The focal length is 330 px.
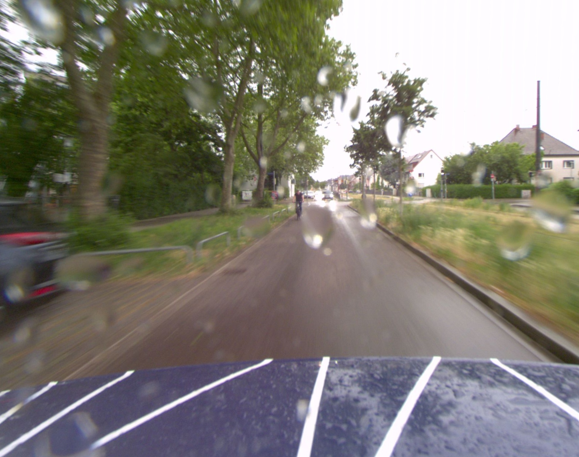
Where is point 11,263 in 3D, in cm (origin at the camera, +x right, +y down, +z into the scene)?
(-284, 33, 381)

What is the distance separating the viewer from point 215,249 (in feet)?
31.6

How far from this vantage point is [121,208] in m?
15.8

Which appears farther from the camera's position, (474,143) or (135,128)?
(474,143)

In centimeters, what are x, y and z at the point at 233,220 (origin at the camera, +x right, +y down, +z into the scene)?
(-256, -44, 1635)

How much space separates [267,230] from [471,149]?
141 feet

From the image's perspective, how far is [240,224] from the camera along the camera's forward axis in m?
15.7

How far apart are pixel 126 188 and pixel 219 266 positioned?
34.9ft

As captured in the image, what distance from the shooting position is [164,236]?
40.6ft

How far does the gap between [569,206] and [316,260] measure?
90.4ft

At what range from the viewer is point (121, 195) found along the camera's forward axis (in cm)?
1593

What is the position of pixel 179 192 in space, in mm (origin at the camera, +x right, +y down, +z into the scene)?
(-6646, -2296, 21047)

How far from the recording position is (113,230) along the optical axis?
8.44 meters

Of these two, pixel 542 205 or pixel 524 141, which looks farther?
pixel 524 141

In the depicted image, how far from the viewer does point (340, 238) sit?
11.5 m

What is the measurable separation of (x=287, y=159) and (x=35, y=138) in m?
36.5

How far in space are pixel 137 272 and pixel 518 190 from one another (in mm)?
46618

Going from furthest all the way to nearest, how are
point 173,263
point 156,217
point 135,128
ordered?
point 135,128
point 156,217
point 173,263

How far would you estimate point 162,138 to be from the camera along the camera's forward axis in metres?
21.2

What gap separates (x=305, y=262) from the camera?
25.8 ft

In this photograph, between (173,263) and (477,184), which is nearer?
(173,263)

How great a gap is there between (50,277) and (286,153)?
44194mm

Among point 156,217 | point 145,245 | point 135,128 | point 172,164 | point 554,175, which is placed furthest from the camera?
point 554,175
